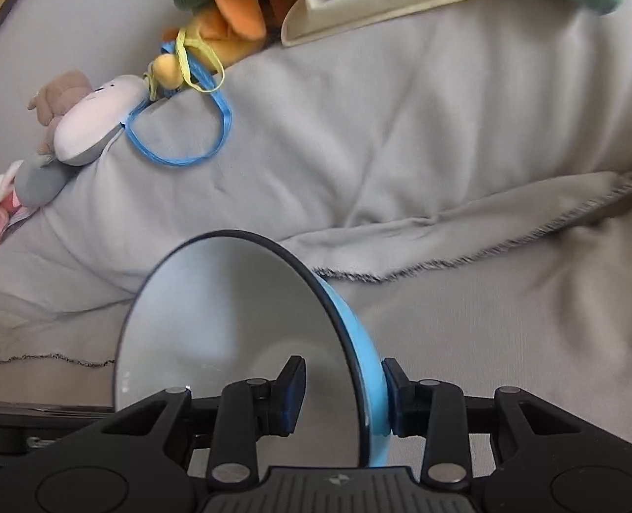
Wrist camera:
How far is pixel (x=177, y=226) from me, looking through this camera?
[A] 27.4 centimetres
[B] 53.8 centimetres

[B] 53.8 centimetres

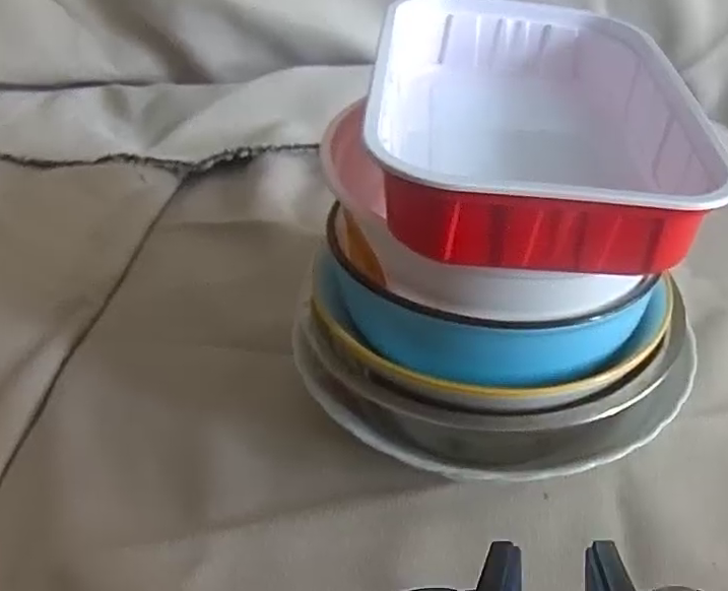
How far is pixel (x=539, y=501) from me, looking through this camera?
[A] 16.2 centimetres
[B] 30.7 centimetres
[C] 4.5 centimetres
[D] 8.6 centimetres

[B] 30.7 centimetres

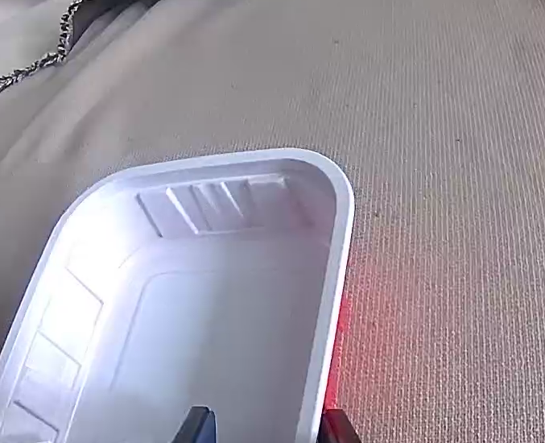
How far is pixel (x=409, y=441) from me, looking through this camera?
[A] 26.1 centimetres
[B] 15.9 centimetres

[B] 15.9 centimetres

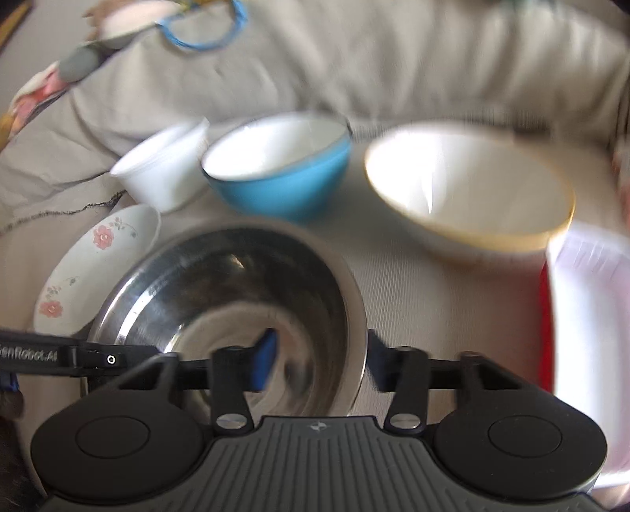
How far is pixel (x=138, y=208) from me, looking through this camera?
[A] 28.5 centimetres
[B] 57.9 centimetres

[A] 28.5 centimetres

